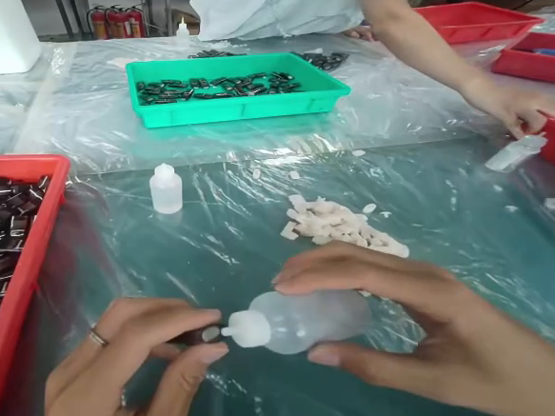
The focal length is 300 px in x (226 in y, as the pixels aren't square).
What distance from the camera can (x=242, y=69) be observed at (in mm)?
623

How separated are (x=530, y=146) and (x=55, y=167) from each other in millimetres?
599

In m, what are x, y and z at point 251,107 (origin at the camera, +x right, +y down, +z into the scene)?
(-0.039, -0.225, 0.488)

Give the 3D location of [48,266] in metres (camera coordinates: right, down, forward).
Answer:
(-0.225, 0.083, 0.265)

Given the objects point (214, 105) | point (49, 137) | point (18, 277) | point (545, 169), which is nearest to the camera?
point (18, 277)

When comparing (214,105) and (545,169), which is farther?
(545,169)

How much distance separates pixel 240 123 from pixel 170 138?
134 mm

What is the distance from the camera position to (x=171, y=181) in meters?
0.294

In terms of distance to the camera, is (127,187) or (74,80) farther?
(74,80)

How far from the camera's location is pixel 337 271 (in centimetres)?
18.4

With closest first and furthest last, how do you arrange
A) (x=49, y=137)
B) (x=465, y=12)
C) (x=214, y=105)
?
(x=49, y=137)
(x=214, y=105)
(x=465, y=12)

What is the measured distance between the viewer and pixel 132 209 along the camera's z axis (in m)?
0.326

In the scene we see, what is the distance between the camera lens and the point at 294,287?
18.6cm

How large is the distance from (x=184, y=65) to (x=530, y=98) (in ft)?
1.934

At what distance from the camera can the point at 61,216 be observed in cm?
30.0

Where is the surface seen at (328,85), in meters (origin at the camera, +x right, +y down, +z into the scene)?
(0.092, -0.288, 0.539)

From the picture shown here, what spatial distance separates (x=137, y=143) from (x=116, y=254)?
0.760 feet

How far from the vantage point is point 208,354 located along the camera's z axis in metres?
0.163

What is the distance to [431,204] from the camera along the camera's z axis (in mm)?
435

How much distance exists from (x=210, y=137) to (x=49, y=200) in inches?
11.02

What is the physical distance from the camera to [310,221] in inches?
13.84

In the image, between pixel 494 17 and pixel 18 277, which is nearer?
pixel 18 277

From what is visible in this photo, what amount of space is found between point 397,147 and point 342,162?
0.111 m
